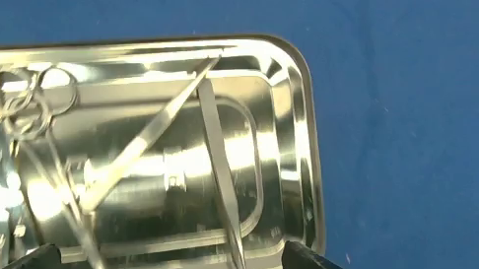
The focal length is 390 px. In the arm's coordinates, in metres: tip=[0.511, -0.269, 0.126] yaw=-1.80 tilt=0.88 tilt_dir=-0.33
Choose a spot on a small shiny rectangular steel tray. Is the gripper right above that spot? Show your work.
Small shiny rectangular steel tray: at (158, 159)
Spot straight below the gripper: (159, 227)
Offset right in the image ≈ -0.002 m
Offset up in the image ≈ 0.043 m
Image right, in the arm's axes = (cos(yaw), sin(yaw)) = (cos(-1.80), sin(-1.80)) = (-0.227, -0.974)
Image up, in the arm's axes = (-sin(yaw), cos(yaw)) = (0.974, -0.227)
Move = offset right · image right + offset up · image up = -0.002 · (-0.227, -0.974) + 0.043 · (0.974, -0.227) = (0.042, -0.008) m
Target = tip + move = (0.511, -0.269) + (0.042, -0.008) = (0.553, -0.277) m
Distance to move = √(0.042² + (-0.008)²) = 0.043 m
Lined up (within 0.02 m)? 0.043 ≥ 0.02, so no
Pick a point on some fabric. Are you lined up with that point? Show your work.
Fabric: at (394, 26)
Spot straight below the gripper: (159, 227)
Offset right in the image ≈ 0.165 m
Offset up in the image ≈ 0.141 m
Image right, in the arm's axes = (cos(yaw), sin(yaw)) = (cos(-1.80), sin(-1.80)) = (-0.227, -0.974)
Image up, in the arm's axes = (-sin(yaw), cos(yaw)) = (0.974, -0.227)
Move = offset right · image right + offset up · image up = 0.165 · (-0.227, -0.974) + 0.141 · (0.974, -0.227) = (0.100, -0.193) m
Target = tip + move = (0.511, -0.269) + (0.100, -0.193) = (0.611, -0.462) m
Distance to move = √(0.100² + (-0.193)²) = 0.217 m
Lined up (within 0.02 m)? 0.217 ≥ 0.02, so no
